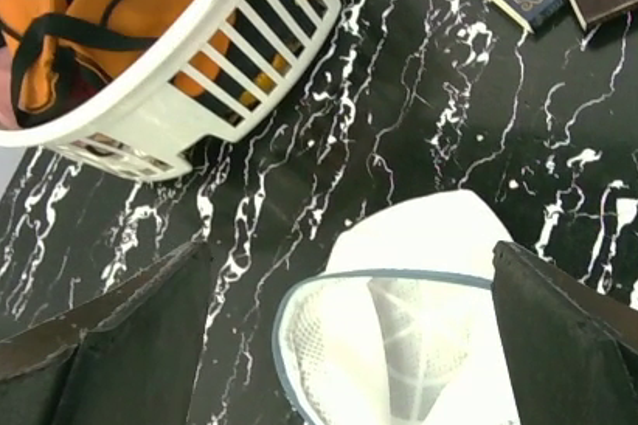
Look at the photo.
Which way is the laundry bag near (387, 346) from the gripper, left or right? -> I'd say right.
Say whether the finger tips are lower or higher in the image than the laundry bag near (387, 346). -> The finger tips are higher in the image.
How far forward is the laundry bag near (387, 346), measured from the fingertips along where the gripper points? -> I'd say 4.2 inches.
